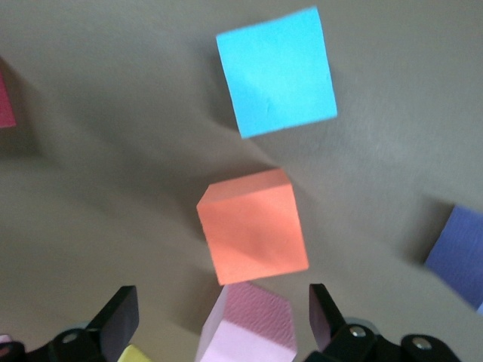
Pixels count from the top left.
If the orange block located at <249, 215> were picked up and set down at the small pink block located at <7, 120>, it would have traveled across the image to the left.
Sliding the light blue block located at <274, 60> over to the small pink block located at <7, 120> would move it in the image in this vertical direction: down.
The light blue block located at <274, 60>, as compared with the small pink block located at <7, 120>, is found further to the right in the image.
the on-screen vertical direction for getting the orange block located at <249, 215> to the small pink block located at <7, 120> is up
